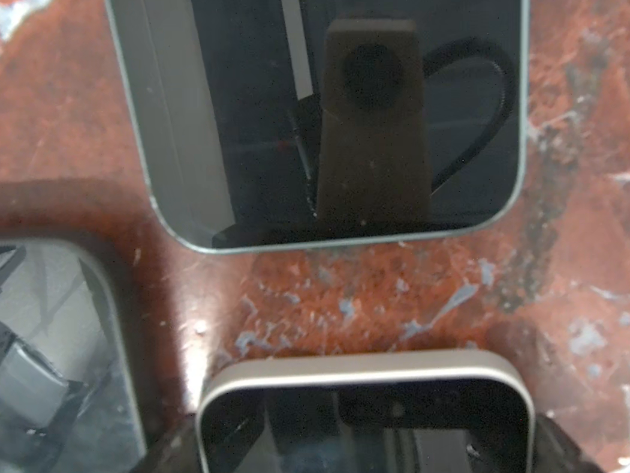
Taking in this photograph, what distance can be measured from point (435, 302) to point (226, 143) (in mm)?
54

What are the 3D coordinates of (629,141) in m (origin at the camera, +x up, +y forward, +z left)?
(0.018, 0.073, -0.063)

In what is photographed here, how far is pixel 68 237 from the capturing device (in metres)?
0.085

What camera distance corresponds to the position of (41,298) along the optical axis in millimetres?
88

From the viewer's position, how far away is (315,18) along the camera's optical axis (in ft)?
0.224

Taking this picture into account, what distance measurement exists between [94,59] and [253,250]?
0.047m

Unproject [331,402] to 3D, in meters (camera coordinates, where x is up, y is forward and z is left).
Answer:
(-0.032, 0.088, -0.004)

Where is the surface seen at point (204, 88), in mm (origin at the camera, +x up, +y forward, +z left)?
(25, 75, 20)

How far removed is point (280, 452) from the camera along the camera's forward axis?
94mm

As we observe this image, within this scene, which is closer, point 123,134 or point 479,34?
point 479,34

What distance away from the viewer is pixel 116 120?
8.5 cm

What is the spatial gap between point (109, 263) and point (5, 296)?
0.022m

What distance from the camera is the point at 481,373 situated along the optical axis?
8.2 centimetres

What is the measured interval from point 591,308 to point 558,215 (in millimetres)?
22

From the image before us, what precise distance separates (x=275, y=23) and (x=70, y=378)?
0.080 meters

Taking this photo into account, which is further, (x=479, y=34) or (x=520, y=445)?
(x=520, y=445)

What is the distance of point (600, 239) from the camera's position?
3.16 inches

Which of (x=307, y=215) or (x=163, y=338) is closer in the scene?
(x=307, y=215)

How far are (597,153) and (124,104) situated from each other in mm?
96

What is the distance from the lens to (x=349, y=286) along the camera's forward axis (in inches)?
3.56

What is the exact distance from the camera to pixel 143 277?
0.314 feet
